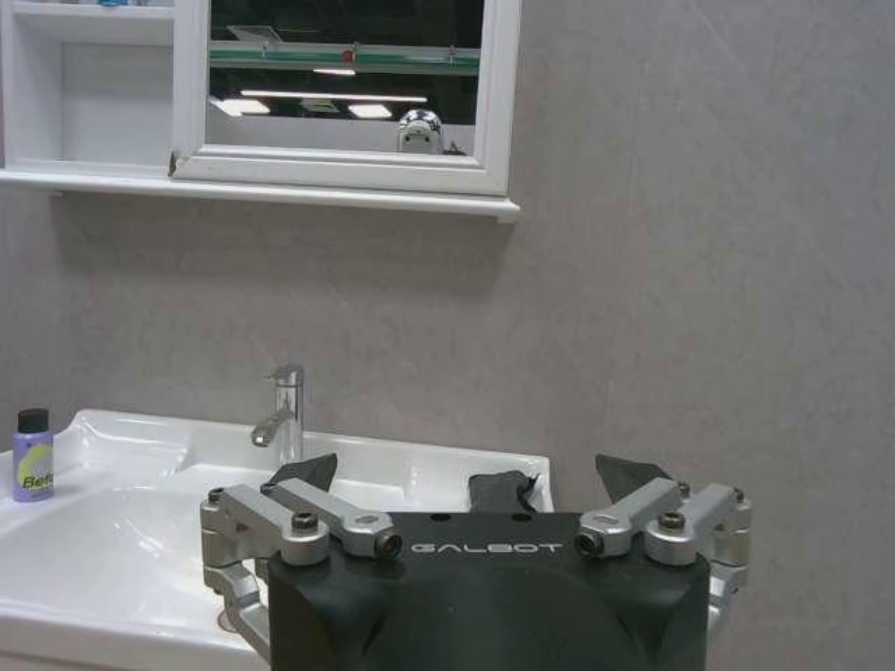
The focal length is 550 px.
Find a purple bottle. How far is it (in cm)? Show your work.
Position in the image: (32, 455)
Edges: (31, 408), (33, 501)
Apparent size = √((33 - 31)² + (501 - 408)²) = 93 px
Real size ≈ 12.4 cm
Depth = focal length · real size / apparent size = 550 · 12.4 / 93 = 73.3 cm
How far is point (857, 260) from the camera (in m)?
0.778
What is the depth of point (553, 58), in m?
0.802
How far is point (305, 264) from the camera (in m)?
0.879
